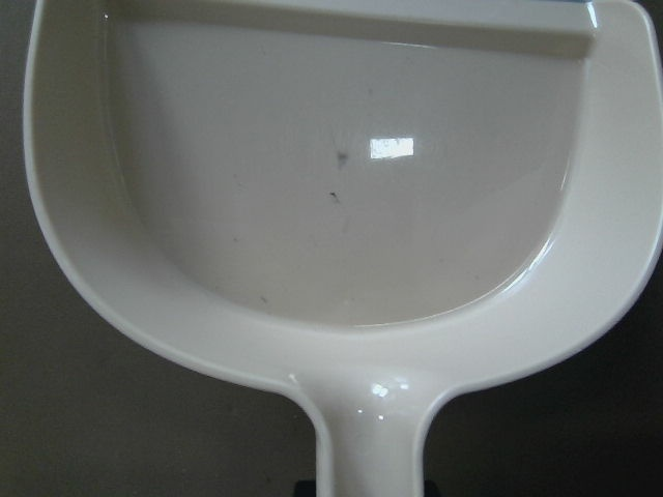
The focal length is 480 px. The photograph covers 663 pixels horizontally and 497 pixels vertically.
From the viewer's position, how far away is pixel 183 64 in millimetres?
212

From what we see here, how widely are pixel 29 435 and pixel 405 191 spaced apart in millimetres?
222

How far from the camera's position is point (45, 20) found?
7.37 inches

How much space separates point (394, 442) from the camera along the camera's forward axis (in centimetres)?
14.5

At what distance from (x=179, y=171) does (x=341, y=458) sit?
5.44 inches

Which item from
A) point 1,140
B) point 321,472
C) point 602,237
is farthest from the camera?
point 1,140

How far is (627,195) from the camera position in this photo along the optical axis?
199mm

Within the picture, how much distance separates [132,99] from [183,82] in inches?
0.95

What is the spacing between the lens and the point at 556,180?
22.3cm

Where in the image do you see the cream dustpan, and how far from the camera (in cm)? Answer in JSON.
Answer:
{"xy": [342, 176], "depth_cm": 21.6}

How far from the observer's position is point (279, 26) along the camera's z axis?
212 millimetres

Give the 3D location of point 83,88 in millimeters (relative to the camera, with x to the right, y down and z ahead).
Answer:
(-104, -68, 202)

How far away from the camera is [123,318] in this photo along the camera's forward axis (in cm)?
16.3

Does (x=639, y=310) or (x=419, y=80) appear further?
(x=639, y=310)

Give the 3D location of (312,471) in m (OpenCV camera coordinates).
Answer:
(-0.010, 0.112, 0.246)

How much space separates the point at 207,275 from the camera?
0.212 m

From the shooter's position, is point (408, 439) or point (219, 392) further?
point (219, 392)

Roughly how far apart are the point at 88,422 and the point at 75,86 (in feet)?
0.528
